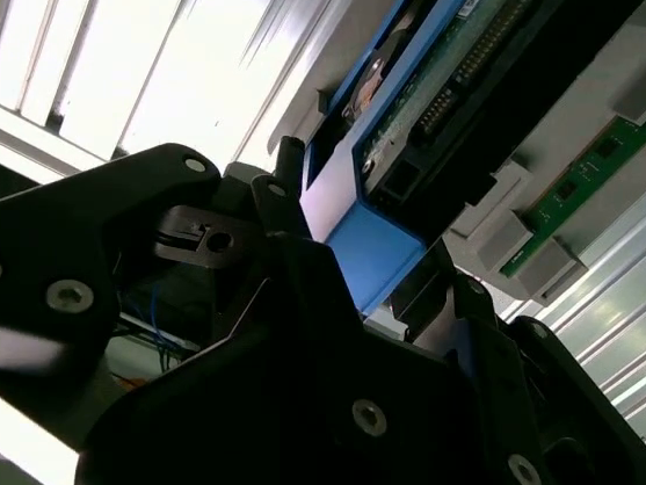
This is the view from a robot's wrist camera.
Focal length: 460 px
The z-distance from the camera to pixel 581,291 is 32.0cm.
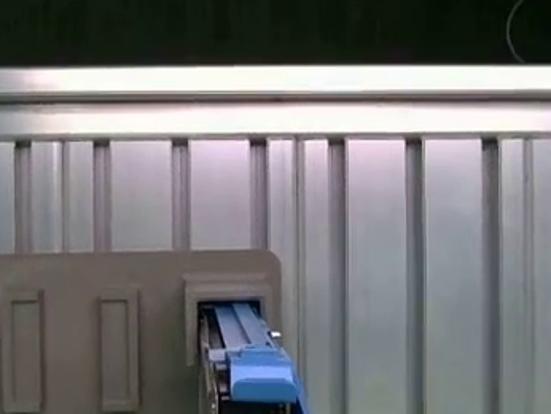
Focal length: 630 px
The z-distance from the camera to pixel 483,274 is 33.5cm.
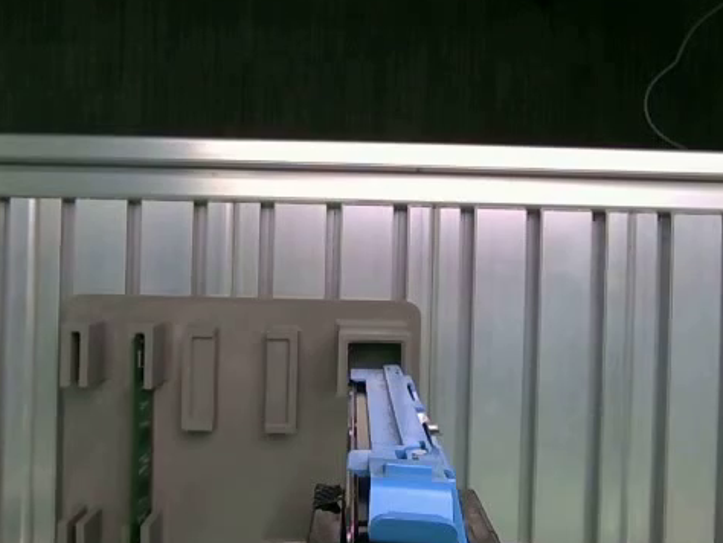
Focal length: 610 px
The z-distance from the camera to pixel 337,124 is 116.9cm.
